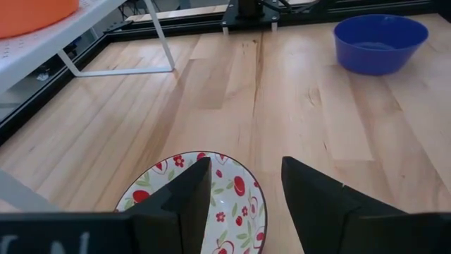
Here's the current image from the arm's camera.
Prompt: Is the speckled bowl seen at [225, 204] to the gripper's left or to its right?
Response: left

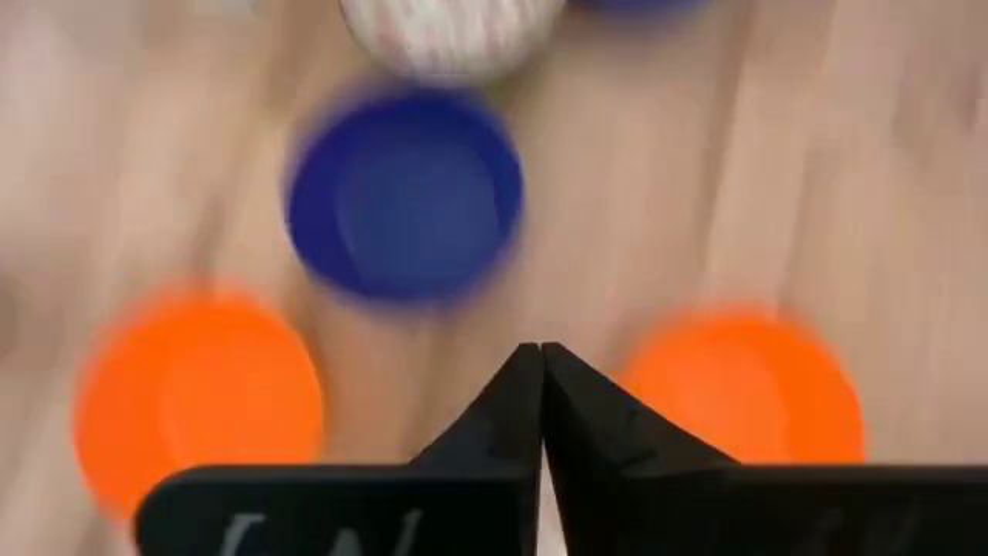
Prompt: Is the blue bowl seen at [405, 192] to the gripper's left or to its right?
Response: left

